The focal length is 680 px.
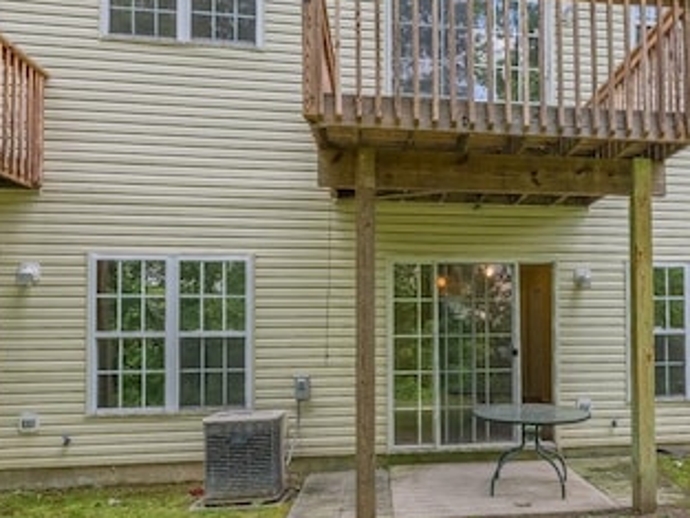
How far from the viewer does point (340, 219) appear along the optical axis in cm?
756

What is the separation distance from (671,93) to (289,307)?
14.2 ft

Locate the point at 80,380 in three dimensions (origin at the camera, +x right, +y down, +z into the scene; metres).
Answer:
(-2.56, 1.24, 7.46)

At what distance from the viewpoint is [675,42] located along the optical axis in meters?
5.10

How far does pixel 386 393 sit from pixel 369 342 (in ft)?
7.47

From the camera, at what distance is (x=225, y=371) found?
7.44 meters

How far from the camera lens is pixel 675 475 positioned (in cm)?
625

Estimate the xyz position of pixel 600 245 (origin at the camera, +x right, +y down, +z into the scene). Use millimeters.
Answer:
(2943, -161, 7467)

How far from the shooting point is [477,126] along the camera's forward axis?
4.95 meters

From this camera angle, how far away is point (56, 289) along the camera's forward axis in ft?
24.7

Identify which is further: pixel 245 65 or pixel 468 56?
pixel 245 65

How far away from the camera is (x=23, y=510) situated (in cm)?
649

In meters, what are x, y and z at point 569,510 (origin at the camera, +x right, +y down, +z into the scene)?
(1.85, 2.08, 5.25)

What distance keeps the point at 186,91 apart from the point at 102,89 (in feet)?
2.62

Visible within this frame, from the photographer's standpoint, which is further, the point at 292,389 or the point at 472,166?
the point at 292,389

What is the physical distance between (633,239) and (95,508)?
206 inches

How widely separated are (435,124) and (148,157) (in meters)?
3.77

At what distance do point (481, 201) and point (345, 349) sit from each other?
2185 mm

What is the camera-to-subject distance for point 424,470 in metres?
6.96

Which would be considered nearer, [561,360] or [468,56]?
[468,56]

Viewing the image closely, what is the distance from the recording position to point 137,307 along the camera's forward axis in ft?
24.7
